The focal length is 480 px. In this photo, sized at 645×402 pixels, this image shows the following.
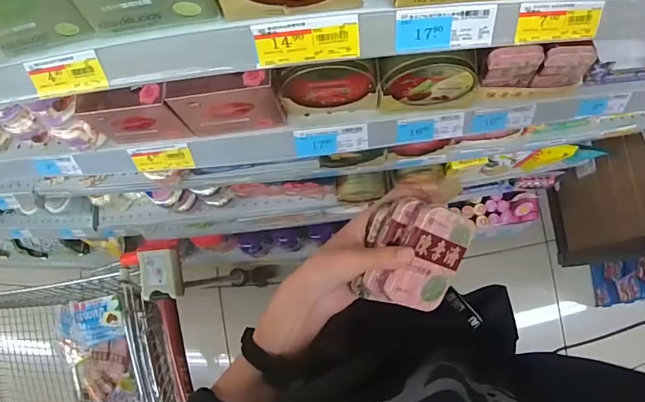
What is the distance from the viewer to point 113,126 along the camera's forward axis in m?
0.48

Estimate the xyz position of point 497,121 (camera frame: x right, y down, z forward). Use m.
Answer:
(0.209, -0.093, 0.535)

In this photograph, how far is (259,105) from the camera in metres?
0.48

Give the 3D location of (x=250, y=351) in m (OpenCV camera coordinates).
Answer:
(-0.078, 0.157, 0.470)

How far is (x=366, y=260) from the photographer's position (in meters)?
0.41

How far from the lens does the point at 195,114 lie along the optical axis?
471 millimetres

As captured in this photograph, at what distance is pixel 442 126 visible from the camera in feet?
1.75

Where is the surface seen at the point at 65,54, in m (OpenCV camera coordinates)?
(-0.223, -0.107, 0.345)

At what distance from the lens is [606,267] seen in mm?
1449

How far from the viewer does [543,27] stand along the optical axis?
33.8 centimetres

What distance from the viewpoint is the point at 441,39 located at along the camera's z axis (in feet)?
1.14

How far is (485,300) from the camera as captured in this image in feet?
2.02
